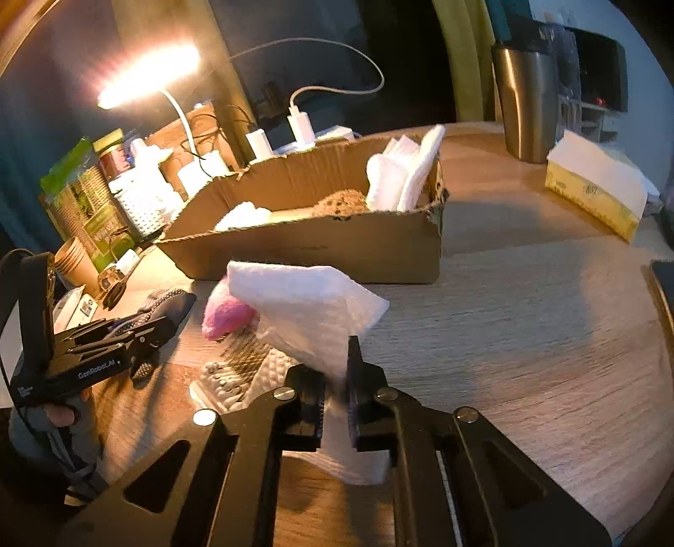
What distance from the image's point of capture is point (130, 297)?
294 mm

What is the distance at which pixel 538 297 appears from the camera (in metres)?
0.137

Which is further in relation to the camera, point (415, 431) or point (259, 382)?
point (259, 382)

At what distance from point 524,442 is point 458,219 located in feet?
0.612

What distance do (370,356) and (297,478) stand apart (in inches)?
3.41

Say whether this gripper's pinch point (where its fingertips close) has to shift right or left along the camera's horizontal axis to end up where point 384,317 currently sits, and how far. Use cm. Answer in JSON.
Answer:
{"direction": "right", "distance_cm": 3.4}

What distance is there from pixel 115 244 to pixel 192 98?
356 mm

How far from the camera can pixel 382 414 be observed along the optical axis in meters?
0.073

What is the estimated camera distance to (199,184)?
1.361 feet

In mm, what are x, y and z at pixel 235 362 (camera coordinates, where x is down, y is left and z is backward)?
(52, 59, -143)

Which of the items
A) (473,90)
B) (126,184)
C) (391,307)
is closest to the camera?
(391,307)

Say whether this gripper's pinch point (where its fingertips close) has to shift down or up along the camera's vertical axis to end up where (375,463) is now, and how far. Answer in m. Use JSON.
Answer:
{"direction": "down", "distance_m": 0.054}

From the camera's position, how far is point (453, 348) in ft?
0.455

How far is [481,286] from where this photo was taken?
0.524 feet

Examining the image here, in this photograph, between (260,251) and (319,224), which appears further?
(260,251)

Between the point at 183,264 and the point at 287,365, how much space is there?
187 mm

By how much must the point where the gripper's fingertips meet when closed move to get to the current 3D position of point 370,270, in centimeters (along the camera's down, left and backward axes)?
(-4.0, -2.5, -4.7)

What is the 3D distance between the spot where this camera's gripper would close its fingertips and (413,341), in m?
0.053

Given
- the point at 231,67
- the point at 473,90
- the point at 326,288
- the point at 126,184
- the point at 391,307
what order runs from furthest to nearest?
the point at 473,90, the point at 231,67, the point at 126,184, the point at 391,307, the point at 326,288

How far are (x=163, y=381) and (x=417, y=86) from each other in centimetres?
96.2

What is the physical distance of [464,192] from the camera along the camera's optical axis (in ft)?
0.778

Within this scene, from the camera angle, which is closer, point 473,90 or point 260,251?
point 260,251

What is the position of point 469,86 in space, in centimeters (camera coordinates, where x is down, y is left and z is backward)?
(-61.0, -43.9, -58.3)

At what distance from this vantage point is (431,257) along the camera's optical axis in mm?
153

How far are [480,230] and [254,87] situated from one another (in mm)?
639

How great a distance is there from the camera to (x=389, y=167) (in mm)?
197

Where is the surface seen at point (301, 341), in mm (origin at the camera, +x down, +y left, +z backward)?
(26, 12, -101)
